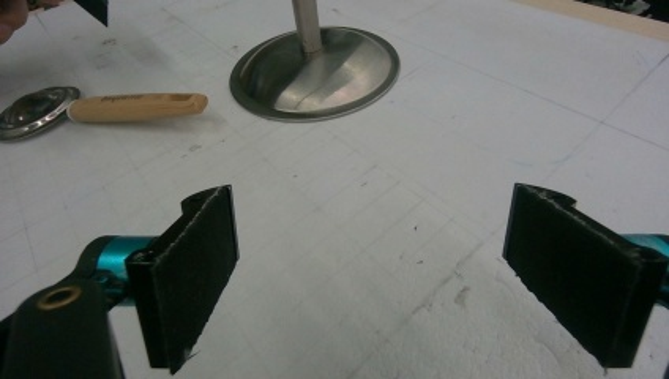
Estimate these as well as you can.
Range to the strainer @ 30,112?
The strainer @ 30,112 sits about 28.0 cm away.
How far away does the spot at 33,201 sit from the point where this was shot?
Around 22.6 cm.
How far does the spot at 193,30 lie from the point of view of this shot?
37.5 cm or so.
Please report how much more distance separates the camera from the spot at 412,204 than from the spot at 448,299.
Close to 3.7 cm.
